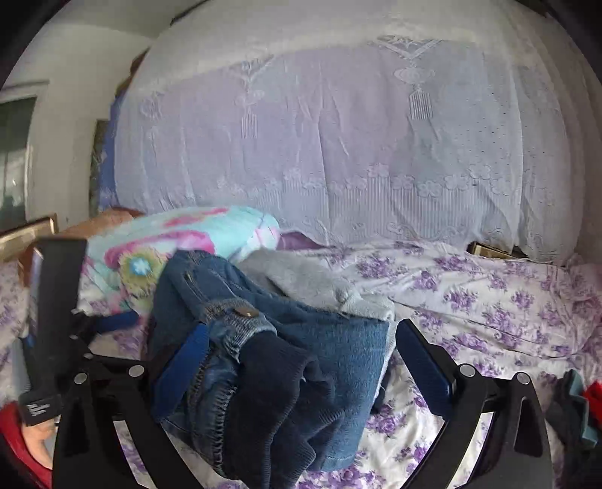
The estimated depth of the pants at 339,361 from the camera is 0.155 m.
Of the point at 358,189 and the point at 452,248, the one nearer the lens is the point at 452,248.
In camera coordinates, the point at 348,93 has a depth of 0.431 m.
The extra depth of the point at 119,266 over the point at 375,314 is 0.094 m.
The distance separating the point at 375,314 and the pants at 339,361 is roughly 0.054 m.
